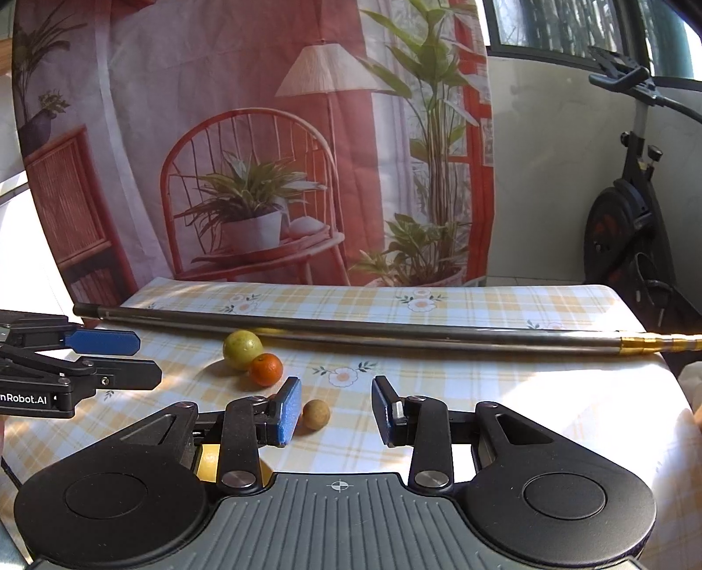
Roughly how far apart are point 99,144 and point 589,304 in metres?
0.964

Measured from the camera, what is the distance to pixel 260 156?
654 mm

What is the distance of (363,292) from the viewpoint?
50.0 cm

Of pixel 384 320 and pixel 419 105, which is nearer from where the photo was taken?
pixel 384 320

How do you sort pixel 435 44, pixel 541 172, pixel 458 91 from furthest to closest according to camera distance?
pixel 541 172 → pixel 458 91 → pixel 435 44

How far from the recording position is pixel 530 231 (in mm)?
1186

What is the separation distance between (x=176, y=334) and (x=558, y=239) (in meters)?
1.428

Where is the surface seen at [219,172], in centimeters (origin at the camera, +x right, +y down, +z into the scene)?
(-25.5, -29.1, 64.2)

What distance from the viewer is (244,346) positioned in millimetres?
360

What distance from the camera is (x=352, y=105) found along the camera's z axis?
0.652 metres

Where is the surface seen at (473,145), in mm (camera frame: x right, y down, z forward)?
(385, -452, 786)

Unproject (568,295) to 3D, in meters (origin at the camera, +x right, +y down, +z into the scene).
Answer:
(0.355, -0.016, 0.409)

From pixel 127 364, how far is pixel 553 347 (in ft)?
1.283

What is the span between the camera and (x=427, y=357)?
352 mm

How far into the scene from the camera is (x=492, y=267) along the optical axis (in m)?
1.321

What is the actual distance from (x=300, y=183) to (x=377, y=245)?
27.4 cm

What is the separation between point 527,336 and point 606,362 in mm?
115

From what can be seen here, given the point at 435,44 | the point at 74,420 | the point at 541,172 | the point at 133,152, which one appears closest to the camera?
the point at 74,420

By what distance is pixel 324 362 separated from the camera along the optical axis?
0.373m

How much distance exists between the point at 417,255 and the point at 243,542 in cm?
91.8

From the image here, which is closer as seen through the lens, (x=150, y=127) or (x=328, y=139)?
(x=150, y=127)

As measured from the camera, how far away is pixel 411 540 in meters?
0.041
